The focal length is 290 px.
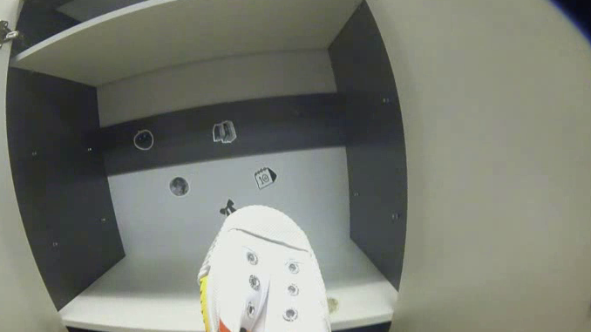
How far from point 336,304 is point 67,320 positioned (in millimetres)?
378

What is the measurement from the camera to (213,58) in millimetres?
499

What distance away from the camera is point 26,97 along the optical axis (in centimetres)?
25.4

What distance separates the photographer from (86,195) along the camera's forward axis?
0.394m

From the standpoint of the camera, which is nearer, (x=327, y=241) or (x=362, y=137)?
(x=362, y=137)

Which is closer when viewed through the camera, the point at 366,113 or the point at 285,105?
the point at 366,113

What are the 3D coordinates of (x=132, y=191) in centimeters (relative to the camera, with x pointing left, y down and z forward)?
(32.4, 4.9, 48.9)

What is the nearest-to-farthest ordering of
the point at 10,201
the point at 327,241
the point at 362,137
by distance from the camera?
the point at 10,201, the point at 362,137, the point at 327,241

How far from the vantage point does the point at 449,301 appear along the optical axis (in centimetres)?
18.4

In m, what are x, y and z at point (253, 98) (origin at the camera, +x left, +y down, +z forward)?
(0.074, -0.149, 0.517)

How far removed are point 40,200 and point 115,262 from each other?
9.57 inches

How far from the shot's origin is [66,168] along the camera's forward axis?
34.6cm

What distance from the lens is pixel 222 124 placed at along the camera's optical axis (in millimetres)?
511

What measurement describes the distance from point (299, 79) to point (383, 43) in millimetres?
253

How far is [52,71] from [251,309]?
49.6cm

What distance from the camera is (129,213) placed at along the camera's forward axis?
0.490 meters

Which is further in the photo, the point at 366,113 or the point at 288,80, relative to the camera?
the point at 288,80

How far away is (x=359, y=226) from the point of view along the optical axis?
498mm

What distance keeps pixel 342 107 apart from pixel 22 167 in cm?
54.3

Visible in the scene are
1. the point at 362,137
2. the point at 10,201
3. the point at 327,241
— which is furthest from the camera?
the point at 327,241

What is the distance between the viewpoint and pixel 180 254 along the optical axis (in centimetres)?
49.8

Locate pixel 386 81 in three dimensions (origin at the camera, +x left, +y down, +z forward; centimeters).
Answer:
(-11.7, -12.1, 31.9)

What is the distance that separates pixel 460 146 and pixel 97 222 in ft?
1.818
